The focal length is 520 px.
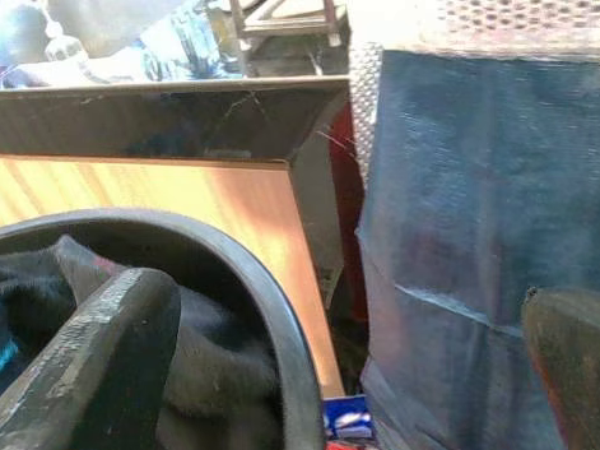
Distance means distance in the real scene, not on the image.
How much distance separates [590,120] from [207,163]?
0.422m

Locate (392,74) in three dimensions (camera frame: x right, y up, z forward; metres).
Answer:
(0.063, 0.101, 0.353)

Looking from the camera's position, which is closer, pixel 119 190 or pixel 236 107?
pixel 236 107

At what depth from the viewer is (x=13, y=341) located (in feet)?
0.533

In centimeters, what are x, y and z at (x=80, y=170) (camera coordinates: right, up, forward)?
(-29.9, 7.4, 71.3)

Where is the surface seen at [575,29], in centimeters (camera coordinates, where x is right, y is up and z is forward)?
(13.9, 9.8, 26.1)

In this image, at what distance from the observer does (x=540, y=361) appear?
0.093 meters

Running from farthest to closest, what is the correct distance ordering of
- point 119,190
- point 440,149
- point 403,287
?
point 119,190
point 403,287
point 440,149

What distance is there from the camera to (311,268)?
2.181ft

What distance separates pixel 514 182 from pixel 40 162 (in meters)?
0.651

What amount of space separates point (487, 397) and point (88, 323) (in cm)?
43.2

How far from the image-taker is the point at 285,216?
0.615m

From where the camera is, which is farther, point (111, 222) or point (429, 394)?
point (429, 394)

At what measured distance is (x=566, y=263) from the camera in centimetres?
34.0

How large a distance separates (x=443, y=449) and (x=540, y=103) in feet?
1.230

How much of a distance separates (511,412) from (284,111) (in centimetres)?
35.4

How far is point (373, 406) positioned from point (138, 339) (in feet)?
2.111

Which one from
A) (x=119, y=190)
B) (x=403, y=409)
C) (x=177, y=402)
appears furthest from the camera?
(x=119, y=190)

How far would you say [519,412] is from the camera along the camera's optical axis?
426 mm

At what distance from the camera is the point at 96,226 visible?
246mm

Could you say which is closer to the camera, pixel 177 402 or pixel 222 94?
pixel 177 402

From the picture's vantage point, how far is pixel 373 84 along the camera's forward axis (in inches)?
15.83

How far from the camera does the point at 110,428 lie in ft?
0.219
